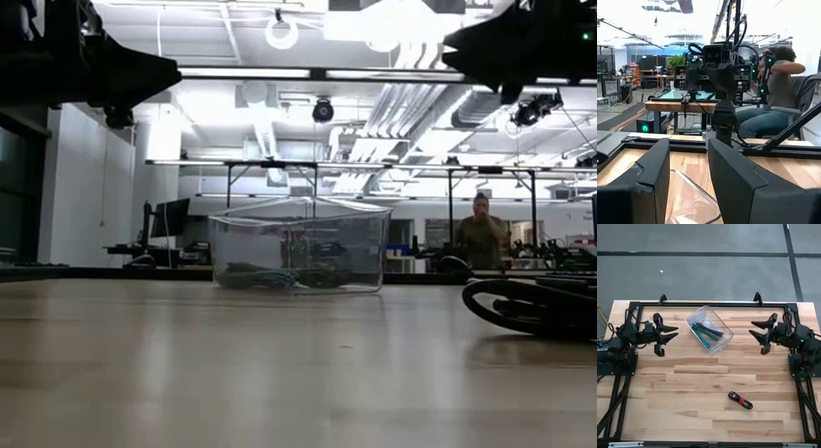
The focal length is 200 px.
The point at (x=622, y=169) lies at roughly 0.58 metres from the camera.
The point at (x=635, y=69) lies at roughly 5.41 metres from the camera.
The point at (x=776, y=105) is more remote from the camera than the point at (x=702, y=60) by 1.14 metres.
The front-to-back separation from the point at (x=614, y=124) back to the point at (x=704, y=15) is 1.32 metres.
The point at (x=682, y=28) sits 5.25 metres from the camera.
